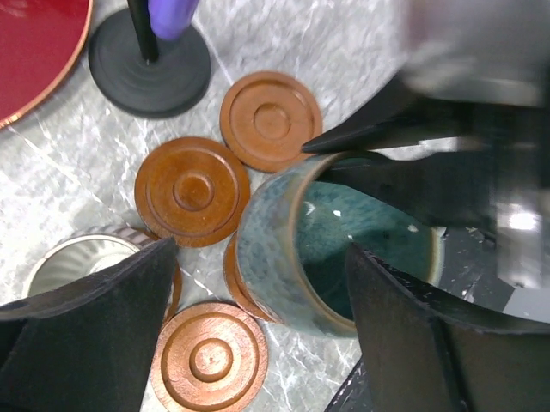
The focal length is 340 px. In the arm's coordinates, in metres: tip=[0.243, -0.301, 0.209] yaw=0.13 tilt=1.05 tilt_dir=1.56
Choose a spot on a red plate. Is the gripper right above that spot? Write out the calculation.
Red plate: at (43, 32)
Going straight down, the gripper lands at: (249, 249)
Gap right in the picture ≈ -0.176 m
Gap up in the picture ≈ 0.203 m
Picture right, in the arm's axes = (cos(yaw), sin(yaw)) = (cos(0.13), sin(0.13)) = (0.992, 0.130)
Picture up, in the arm's axes = (-sin(yaw), cos(yaw)) = (-0.130, 0.992)
Move = gap right × picture right + gap up × picture up = -0.176 × (0.992, 0.130) + 0.203 × (-0.130, 0.992) = (-0.201, 0.178) m
New position = tip + move = (0.243, -0.301) + (-0.201, 0.178) = (0.042, -0.123) m
Distance to move = √((-0.201)² + 0.178²) = 0.268 m
Lined up (within 0.02 m)? 0.268 ≥ 0.02, so no
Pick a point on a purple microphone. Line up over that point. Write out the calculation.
Purple microphone: at (170, 15)
Going straight down, the gripper lands at: (249, 249)
Gap right in the picture ≈ -0.053 m
Gap up in the picture ≈ 0.160 m
Picture right, in the arm's axes = (cos(yaw), sin(yaw)) = (cos(0.13), sin(0.13)) = (0.992, 0.130)
Picture up, in the arm's axes = (-sin(yaw), cos(yaw)) = (-0.130, 0.992)
Move = gap right × picture right + gap up × picture up = -0.053 × (0.992, 0.130) + 0.160 × (-0.130, 0.992) = (-0.073, 0.152) m
New position = tip + move = (0.243, -0.301) + (-0.073, 0.152) = (0.170, -0.149) m
Distance to move = √((-0.073)² + 0.152²) = 0.169 m
Lined up before the move (within 0.02 m)? 0.169 ≥ 0.02, so no
